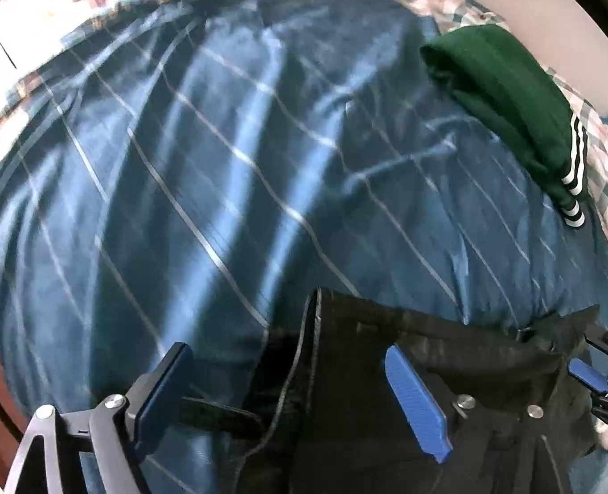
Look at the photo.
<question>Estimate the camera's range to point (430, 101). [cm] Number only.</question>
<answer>30.4</answer>
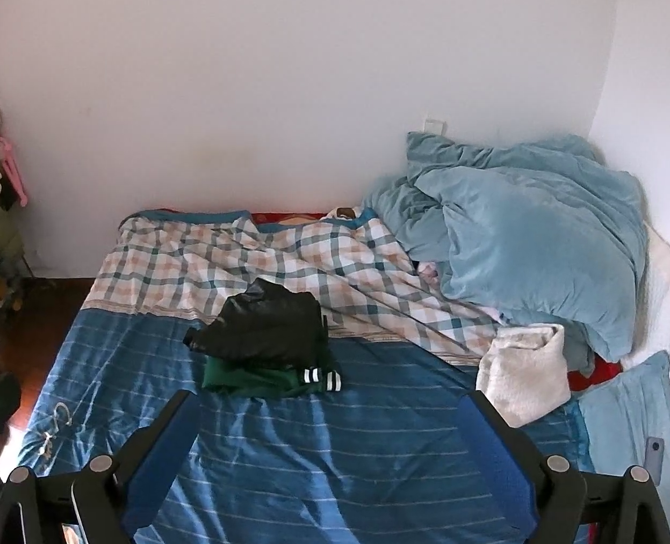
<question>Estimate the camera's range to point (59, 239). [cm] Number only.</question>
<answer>135.7</answer>
